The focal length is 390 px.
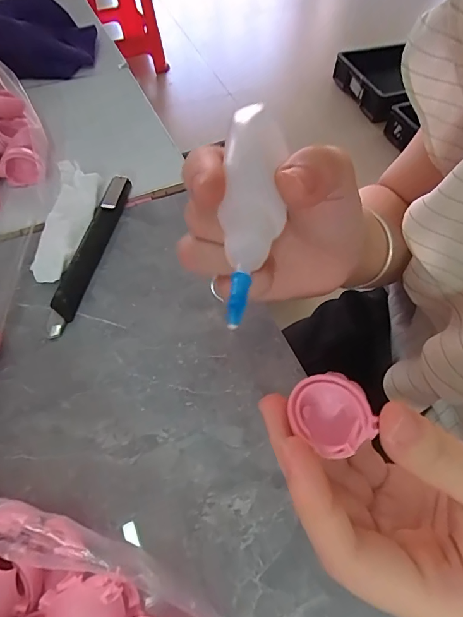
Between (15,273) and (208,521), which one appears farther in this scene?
(15,273)

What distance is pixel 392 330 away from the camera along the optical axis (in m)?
0.392

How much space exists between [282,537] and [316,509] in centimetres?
7.9

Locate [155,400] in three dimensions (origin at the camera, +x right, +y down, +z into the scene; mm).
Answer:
(-42, 52, 220)

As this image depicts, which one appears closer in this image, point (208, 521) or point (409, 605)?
point (409, 605)

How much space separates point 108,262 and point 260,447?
6.23 inches

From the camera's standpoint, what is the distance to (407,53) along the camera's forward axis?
25.2 centimetres

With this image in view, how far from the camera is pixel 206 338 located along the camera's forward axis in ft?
0.791

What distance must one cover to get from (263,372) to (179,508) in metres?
0.083

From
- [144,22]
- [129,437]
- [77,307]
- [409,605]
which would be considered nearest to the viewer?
[409,605]

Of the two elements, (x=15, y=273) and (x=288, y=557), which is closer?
(x=288, y=557)

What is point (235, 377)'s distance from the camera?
0.746 ft

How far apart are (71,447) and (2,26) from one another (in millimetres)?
385

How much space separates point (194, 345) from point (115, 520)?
0.098 m

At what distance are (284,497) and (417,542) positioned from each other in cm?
7.1

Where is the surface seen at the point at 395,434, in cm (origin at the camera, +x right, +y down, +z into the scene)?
(5.7, 4.3, 13.5)

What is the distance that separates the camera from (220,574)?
0.179 meters

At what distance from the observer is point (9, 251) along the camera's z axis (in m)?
0.271

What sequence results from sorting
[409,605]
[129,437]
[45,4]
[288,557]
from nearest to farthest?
[409,605], [288,557], [129,437], [45,4]

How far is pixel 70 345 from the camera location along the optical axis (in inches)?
9.32

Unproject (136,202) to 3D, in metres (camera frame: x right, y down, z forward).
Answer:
(-0.074, -0.083, 0.303)

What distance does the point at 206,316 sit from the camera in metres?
0.249

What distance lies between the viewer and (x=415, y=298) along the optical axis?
0.298 m
